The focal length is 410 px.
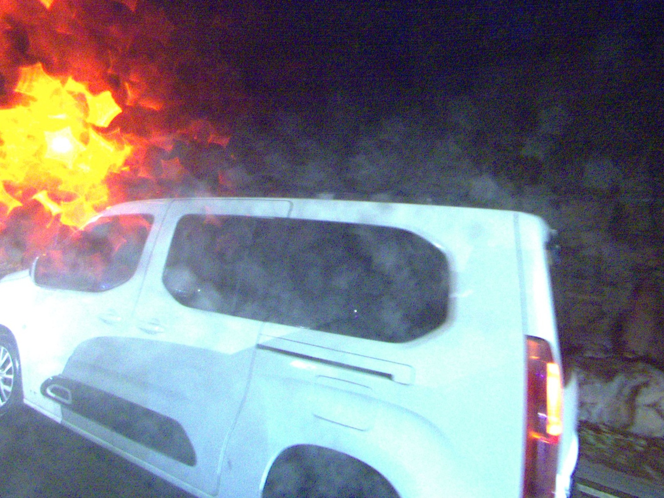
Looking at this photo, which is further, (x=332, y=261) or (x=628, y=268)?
(x=628, y=268)

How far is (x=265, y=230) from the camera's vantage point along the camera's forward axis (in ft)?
6.86

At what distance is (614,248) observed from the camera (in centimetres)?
453

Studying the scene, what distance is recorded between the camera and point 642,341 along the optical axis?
4247 mm

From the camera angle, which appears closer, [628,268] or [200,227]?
[200,227]

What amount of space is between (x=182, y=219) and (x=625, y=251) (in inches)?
181

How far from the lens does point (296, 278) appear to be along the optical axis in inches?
76.0

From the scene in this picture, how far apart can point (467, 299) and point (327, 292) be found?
0.85 m

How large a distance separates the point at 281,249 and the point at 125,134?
15575 mm

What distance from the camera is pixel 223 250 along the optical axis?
221cm

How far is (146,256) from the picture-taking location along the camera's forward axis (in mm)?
2404

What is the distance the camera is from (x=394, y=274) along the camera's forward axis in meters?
1.72

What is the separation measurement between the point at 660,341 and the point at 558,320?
3.84 meters

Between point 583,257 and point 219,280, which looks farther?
point 583,257

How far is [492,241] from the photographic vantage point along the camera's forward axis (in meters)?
1.50

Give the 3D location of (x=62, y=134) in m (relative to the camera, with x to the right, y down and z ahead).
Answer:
(-6.23, -2.53, 9.47)

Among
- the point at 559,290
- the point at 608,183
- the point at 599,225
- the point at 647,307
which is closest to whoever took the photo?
the point at 559,290

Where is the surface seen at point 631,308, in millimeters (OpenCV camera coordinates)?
(3239, 630, 4454)

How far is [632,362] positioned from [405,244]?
4164mm

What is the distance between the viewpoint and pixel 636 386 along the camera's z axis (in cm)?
416

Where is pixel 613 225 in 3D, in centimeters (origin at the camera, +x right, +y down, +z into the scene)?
(317, -26, 465)

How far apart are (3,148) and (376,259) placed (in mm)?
24975

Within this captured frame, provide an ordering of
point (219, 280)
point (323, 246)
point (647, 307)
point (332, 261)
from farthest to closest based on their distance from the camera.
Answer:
point (647, 307)
point (219, 280)
point (323, 246)
point (332, 261)
